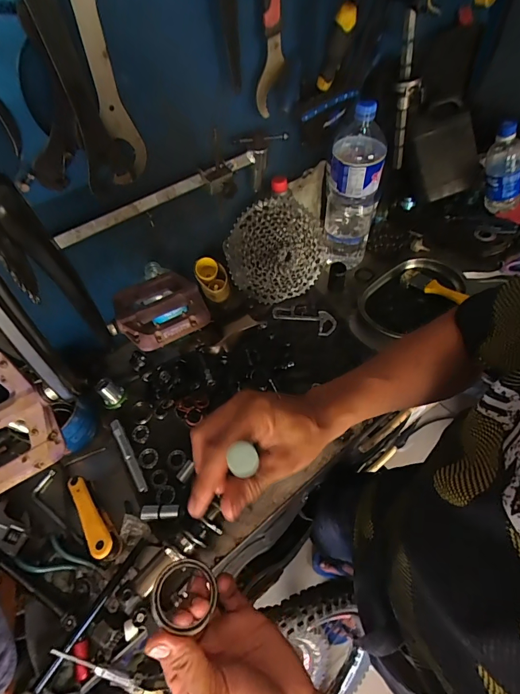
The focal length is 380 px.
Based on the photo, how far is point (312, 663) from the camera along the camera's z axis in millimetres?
893

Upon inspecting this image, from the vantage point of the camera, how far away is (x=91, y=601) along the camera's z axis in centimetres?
49.8

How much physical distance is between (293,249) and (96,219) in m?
0.339

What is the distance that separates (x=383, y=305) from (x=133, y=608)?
2.029 ft

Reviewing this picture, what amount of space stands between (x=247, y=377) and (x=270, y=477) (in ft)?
1.211

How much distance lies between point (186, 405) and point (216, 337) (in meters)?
0.141

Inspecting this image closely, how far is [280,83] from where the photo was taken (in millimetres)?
670

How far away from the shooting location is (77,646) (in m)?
0.459

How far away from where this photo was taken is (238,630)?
1.044 feet

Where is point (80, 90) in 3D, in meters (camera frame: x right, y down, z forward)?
(-0.201, -0.286, 0.419)

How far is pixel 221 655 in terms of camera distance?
0.299 m

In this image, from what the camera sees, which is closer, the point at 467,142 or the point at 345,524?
the point at 345,524

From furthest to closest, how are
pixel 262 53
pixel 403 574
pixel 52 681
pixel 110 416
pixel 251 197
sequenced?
pixel 251 197
pixel 110 416
pixel 262 53
pixel 52 681
pixel 403 574

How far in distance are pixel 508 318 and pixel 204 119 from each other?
54.2cm

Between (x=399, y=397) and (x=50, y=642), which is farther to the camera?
(x=50, y=642)

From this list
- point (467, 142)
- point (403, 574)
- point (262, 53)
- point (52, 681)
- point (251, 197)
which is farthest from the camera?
point (467, 142)

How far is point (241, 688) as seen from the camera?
268 millimetres

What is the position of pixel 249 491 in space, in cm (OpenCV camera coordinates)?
(-0.8, 11.0, 28.7)

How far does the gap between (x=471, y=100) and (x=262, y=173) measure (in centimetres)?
55.6

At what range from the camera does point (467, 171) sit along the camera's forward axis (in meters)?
0.798

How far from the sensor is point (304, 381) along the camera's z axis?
25.95 inches

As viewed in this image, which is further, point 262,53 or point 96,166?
point 262,53

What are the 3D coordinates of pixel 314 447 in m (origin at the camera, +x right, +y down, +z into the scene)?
(0.047, 0.086, 0.322)
